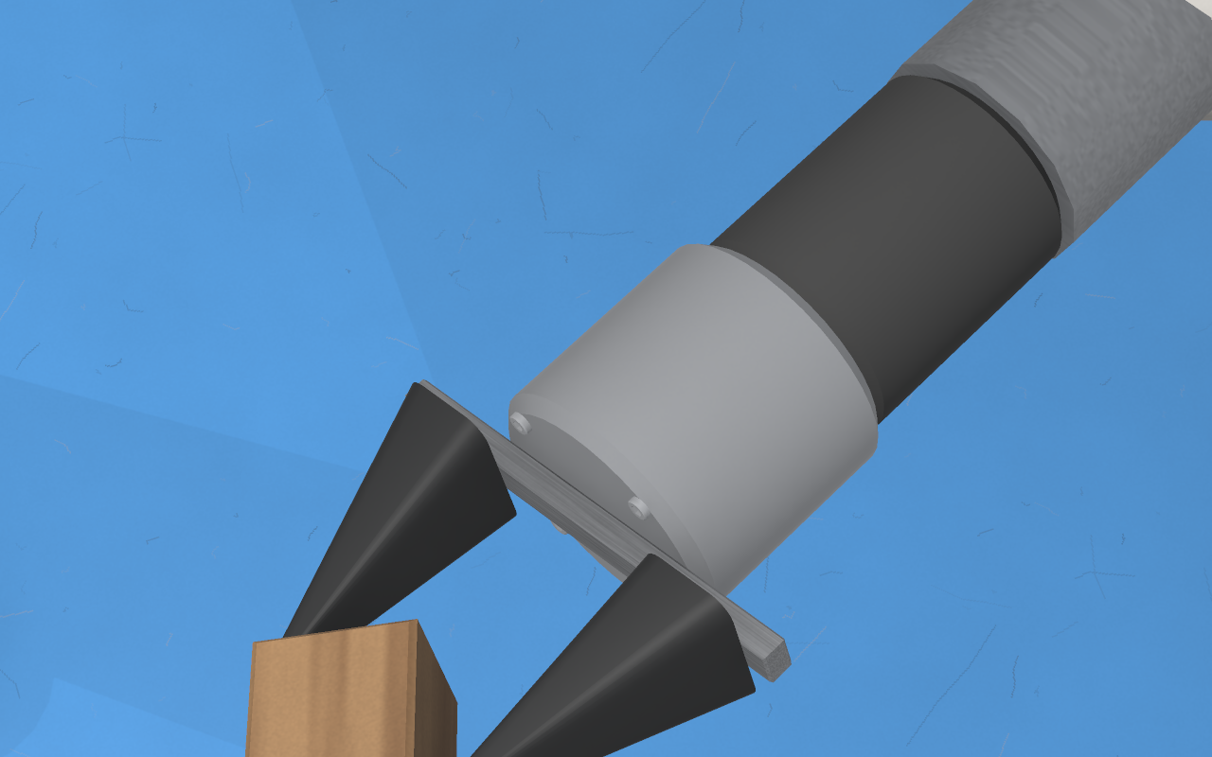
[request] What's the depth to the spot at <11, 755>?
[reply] 71.4 centimeters.
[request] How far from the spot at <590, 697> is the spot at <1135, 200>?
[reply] 26.3 centimeters.
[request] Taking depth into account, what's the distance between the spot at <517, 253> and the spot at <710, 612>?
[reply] 21.3 centimeters.
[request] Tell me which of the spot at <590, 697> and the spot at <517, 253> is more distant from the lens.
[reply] The spot at <517, 253>.
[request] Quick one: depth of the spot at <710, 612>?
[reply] 56.7 centimeters.
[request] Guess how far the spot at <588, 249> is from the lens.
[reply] 76.3 centimeters.
